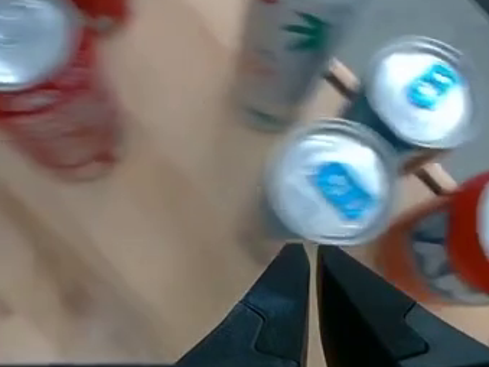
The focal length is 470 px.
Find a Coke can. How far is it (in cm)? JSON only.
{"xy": [9, 39], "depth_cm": 19.0}
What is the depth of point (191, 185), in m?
0.31
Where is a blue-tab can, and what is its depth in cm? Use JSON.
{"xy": [413, 104], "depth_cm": 19.9}
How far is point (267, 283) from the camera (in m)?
0.08
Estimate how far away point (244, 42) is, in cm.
24.6
